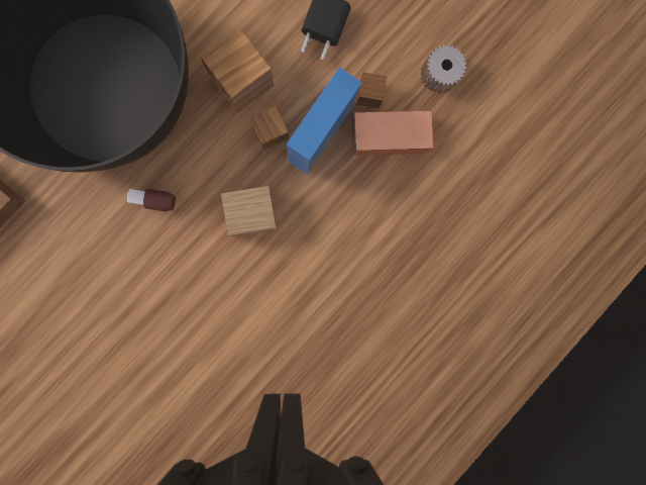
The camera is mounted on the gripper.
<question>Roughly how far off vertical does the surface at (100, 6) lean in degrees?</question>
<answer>22</answer>
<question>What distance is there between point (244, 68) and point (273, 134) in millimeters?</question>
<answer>58</answer>
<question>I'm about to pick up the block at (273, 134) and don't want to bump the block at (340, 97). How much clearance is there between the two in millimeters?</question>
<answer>11</answer>
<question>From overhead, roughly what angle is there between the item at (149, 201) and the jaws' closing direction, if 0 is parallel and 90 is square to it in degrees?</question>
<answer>9</answer>
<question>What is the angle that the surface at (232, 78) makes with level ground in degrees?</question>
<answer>0</answer>
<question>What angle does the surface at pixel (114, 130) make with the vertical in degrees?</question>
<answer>90</answer>
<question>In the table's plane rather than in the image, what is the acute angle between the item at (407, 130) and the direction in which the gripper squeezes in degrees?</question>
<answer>2</answer>
